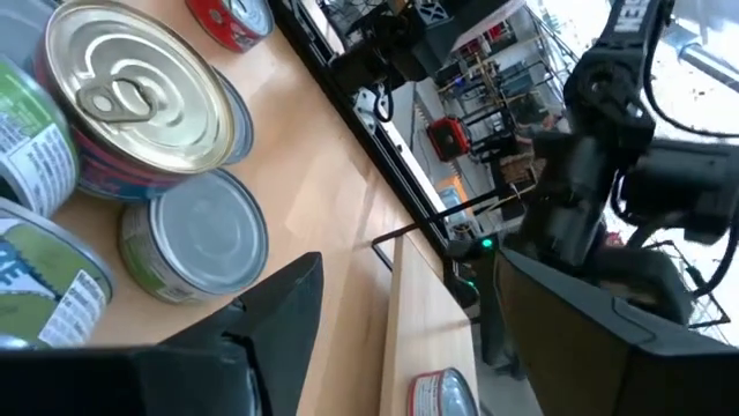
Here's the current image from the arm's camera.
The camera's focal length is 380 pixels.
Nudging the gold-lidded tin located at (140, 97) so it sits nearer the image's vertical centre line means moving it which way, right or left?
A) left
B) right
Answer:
B) right
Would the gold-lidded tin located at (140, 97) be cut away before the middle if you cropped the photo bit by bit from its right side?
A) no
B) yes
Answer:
A) no
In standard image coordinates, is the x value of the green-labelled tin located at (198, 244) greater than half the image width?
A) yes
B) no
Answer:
B) no
